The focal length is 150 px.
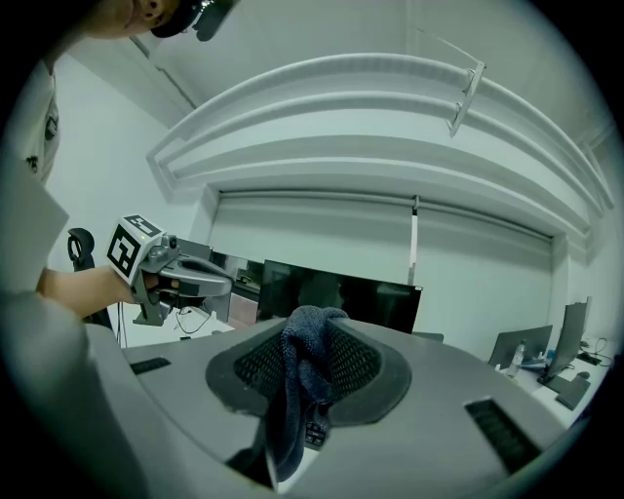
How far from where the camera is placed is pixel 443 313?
0.716 meters

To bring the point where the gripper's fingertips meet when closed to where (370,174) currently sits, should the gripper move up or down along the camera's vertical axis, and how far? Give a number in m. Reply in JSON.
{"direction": "up", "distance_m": 0.484}

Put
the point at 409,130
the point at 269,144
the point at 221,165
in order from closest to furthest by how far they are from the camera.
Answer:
the point at 409,130
the point at 269,144
the point at 221,165

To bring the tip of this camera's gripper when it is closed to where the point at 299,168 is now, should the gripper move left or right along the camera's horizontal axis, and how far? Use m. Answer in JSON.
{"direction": "left", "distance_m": 0.072}

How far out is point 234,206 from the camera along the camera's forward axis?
1.317 m

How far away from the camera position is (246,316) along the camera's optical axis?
1.156 metres

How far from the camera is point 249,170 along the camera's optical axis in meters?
1.063

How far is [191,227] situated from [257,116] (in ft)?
3.611

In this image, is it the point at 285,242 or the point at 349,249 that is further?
the point at 285,242

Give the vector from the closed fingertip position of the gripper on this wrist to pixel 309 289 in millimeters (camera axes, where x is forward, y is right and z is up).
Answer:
(447, 0, -110)

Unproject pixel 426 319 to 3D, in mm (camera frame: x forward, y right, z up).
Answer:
(742, 730, -456)

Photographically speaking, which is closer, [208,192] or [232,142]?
[232,142]

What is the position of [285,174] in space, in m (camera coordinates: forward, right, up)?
(0.960, -0.183, 0.506)

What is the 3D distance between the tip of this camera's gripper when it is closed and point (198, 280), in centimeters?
15.9

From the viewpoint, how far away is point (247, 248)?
3.878ft

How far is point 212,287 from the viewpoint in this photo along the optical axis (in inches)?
7.10

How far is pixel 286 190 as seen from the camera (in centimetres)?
114.0

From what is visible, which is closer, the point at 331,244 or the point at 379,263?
the point at 379,263

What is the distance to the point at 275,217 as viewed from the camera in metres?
1.160

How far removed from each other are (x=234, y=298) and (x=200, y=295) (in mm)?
1247

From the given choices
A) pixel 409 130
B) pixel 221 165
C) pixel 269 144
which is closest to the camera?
pixel 409 130

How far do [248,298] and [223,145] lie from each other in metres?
1.355

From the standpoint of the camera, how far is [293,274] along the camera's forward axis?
1.900 feet

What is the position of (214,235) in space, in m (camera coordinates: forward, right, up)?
(1.328, -0.981, 0.122)

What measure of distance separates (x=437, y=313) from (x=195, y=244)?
5.359ft

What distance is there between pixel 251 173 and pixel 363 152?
842 mm

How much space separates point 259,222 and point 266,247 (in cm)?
23.0
